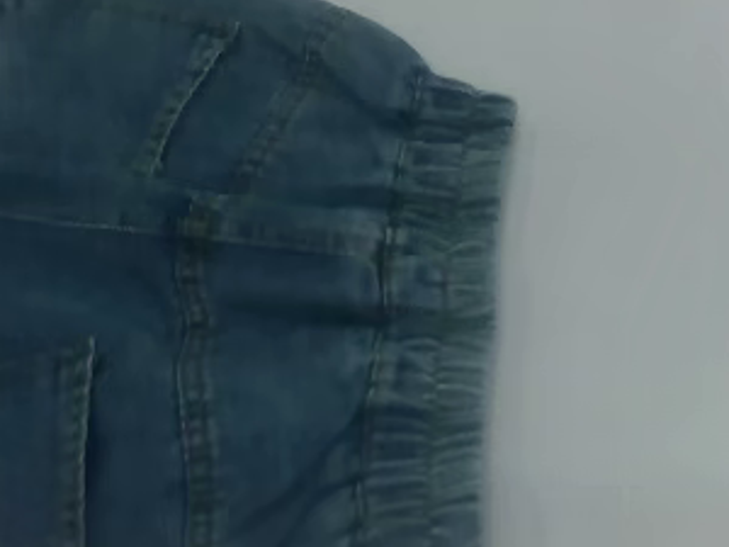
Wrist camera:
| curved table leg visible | False. |
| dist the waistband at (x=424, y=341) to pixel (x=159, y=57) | 19.5cm. |
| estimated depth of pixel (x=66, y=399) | 51.5cm. |
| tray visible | False. |
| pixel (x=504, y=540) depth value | 49.8cm. |
